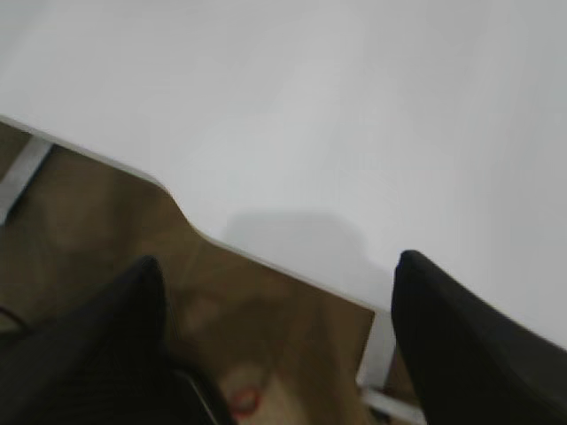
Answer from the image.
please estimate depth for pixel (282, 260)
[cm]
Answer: Maybe 28.6 cm.
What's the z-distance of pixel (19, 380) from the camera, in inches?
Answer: 2.6 in from the camera.
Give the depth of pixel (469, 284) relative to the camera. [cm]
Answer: Roughly 28.4 cm.
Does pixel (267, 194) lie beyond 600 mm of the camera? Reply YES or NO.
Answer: NO
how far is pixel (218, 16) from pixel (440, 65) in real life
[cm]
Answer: roughly 18.1 cm
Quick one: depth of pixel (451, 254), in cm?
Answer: Roughly 29.0 cm from the viewpoint.
